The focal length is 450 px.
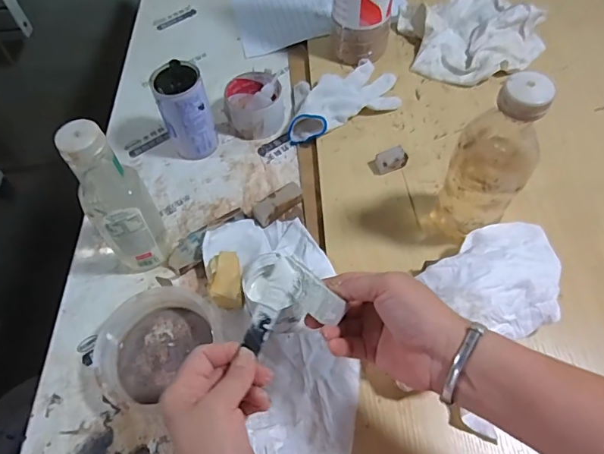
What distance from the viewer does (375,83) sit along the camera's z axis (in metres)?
0.672

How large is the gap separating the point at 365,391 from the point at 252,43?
0.589 meters

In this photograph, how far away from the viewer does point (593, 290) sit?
49.9 cm

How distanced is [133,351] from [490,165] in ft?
1.358

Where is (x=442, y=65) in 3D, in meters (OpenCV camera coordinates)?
(0.210, -0.241, 0.681)

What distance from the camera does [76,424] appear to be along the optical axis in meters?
0.454

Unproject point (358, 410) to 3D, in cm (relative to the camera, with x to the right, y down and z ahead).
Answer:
(5.4, 17.6, 43.5)

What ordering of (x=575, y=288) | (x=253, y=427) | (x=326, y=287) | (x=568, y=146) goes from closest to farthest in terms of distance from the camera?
(x=326, y=287), (x=253, y=427), (x=575, y=288), (x=568, y=146)

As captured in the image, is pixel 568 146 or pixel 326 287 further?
pixel 568 146

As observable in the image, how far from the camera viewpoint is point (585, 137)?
614 millimetres

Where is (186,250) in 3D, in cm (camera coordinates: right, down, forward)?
(-14.4, 2.9, 55.1)

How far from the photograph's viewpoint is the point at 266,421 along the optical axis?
0.445 metres

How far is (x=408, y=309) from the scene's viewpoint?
1.068 ft

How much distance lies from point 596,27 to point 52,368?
89.5 centimetres

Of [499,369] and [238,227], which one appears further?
[238,227]

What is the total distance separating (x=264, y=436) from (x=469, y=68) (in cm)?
56.5

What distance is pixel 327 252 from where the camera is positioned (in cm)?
53.3

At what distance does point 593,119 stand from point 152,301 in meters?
0.625

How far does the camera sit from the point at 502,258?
1.447 feet

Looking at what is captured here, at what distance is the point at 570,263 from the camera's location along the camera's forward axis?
0.524 m

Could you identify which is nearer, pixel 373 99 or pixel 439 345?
pixel 439 345

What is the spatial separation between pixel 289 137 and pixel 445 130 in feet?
0.714

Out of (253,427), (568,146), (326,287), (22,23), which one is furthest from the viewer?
(22,23)
